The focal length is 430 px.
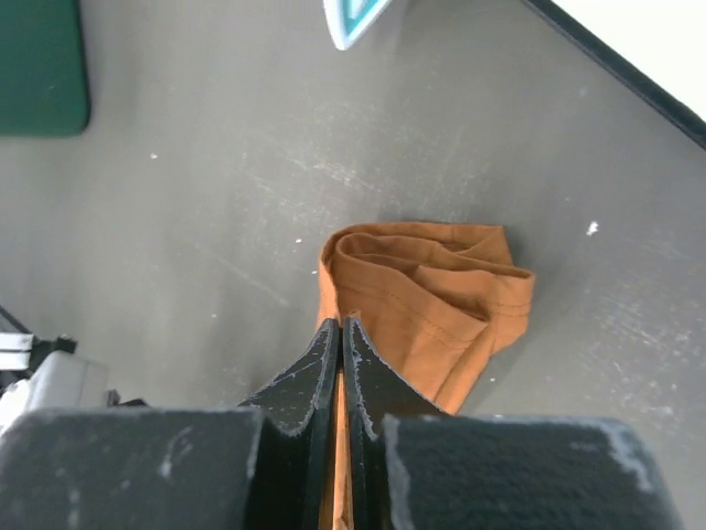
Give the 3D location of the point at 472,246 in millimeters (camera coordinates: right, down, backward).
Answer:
(58, -11, -208)

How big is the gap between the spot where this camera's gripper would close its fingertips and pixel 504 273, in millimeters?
87

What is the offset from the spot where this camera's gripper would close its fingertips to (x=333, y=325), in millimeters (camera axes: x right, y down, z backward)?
(-2, -3, 13)

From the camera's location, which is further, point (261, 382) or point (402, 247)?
point (261, 382)

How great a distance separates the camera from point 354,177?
23.8cm

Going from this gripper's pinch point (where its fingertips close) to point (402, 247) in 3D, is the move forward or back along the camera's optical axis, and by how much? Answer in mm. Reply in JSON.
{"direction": "forward", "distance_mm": 65}

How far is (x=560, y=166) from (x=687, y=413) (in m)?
0.12

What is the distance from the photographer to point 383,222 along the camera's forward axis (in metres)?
0.23

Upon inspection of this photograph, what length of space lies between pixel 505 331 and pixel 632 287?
2.31 inches

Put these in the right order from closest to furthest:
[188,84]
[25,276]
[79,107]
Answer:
[188,84], [79,107], [25,276]

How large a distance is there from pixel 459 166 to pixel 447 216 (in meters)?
0.03

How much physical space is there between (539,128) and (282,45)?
0.15 m

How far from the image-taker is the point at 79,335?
15.01 inches

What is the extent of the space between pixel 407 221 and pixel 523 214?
0.06 metres

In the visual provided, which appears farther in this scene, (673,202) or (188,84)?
(188,84)

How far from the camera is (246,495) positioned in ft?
0.10

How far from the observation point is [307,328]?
27.1 centimetres

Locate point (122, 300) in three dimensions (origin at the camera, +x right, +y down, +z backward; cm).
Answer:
(-18.5, 2.6, -34.5)

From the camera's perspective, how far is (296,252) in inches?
10.40

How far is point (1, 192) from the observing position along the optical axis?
0.39 meters

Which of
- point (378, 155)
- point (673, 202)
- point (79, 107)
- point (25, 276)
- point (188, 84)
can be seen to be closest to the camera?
point (673, 202)

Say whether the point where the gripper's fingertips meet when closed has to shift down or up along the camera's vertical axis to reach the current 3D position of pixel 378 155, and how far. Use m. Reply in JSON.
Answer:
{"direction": "up", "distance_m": 0.080}

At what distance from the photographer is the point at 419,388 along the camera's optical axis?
20.7 centimetres

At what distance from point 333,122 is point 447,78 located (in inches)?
2.54

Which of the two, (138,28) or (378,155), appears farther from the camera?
(138,28)

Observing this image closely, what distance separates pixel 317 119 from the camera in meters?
0.24

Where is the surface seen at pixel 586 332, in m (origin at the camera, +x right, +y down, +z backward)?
(0.110, 0.030, -0.201)
